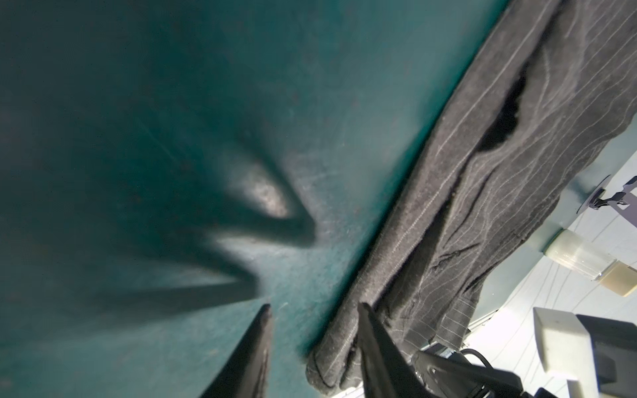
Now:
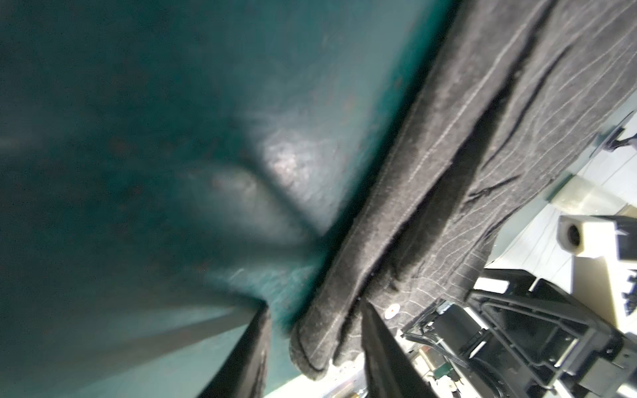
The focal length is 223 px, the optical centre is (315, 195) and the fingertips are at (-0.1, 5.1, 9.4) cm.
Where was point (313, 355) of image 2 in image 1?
[326, 374]
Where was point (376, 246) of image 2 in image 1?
[373, 292]
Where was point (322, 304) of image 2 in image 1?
[334, 333]
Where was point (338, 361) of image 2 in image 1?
[344, 385]
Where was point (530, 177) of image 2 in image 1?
[496, 241]
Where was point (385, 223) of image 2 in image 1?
[379, 276]
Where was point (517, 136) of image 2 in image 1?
[471, 218]
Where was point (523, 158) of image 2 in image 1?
[479, 232]
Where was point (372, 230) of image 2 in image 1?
[370, 281]
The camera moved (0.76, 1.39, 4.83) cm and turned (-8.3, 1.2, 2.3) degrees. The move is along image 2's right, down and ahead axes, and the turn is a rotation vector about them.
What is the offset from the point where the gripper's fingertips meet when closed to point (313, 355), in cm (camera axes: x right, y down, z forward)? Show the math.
In image 1: (326, 374)
Lens distortion: small, but non-square pixels can throw off triangulation
Depth by eye ≈ 9.8 cm
Right of the camera ≈ -0.1 cm
Down from the camera ≈ 6.6 cm
From the fingertips = (right, down, depth) - fingertips = (-0.1, 6.6, 9.8) - (-0.1, 5.1, 9.4) = (0.0, 1.5, 0.4) cm
Between the fingers? maybe
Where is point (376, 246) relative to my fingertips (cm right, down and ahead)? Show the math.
In image 1: (373, 292)
Lens distortion: small, but non-square pixels can throw off triangulation
Depth by eye ≈ 8.4 cm
Right of the camera = (x - centre x) · depth / focal length = (376 - 315) · 8.4 / 223 = 2.3 cm
Down from the camera = (y - centre y) · depth / focal length = (246 - 195) · 8.4 / 223 = 1.9 cm
From the fingertips = (right, down, depth) - fingertips = (2.3, 1.9, 8.4) - (-0.1, 5.1, 9.4) = (2.4, -3.2, -1.0) cm
Between the fingers? no
